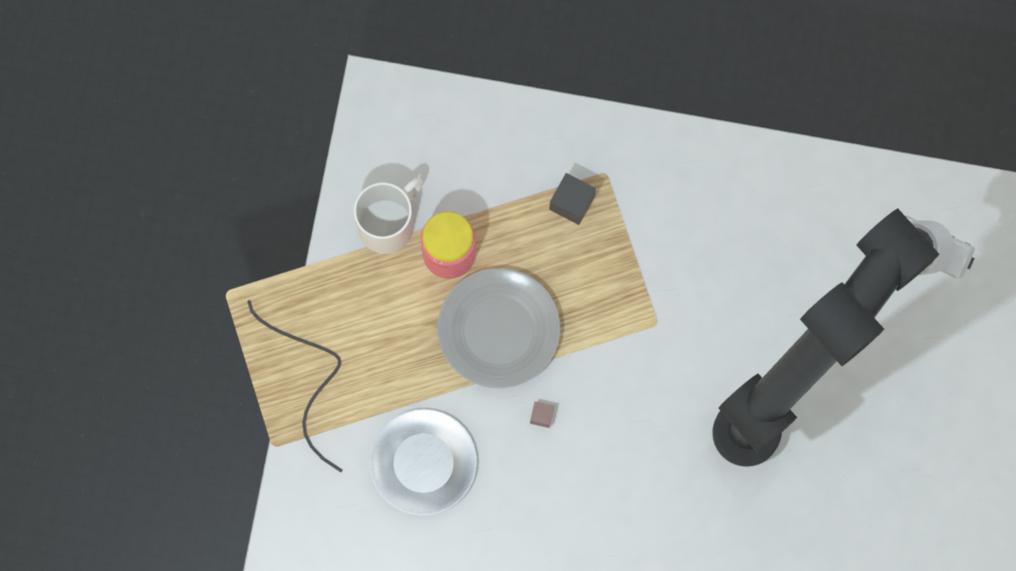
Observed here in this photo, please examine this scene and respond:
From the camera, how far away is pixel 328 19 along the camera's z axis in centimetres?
452.1

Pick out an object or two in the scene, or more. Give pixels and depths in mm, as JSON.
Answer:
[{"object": "plate", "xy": [498, 327], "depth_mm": 3773}]

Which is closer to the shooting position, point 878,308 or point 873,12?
point 878,308

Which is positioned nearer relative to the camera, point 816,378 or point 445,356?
point 816,378

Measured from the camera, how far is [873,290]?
3.338 meters

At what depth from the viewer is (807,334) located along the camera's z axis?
3.373 m

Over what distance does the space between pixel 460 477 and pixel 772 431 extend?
1.531ft

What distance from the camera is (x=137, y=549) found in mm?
4332

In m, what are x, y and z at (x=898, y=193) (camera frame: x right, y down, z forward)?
(0.561, -0.132, 3.820)

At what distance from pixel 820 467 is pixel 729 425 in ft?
0.501

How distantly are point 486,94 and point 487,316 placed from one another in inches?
12.98

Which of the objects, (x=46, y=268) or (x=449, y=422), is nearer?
(x=449, y=422)

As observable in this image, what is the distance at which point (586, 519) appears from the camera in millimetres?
3722

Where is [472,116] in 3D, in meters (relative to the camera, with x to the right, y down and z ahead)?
(-0.051, -0.244, 3.844)

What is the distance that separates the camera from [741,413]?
3.541 m

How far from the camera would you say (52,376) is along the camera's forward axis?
172.91 inches

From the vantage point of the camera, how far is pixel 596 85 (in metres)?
4.497

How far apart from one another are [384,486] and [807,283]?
0.669 m
